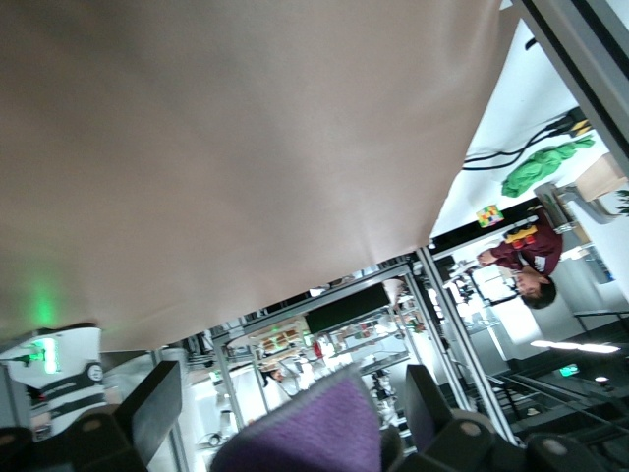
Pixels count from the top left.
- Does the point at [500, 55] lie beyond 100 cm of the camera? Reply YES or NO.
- NO
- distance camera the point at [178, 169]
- approx. 46.5 cm
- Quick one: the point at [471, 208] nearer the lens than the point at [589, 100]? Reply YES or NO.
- NO
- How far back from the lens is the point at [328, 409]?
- approx. 14.9 cm
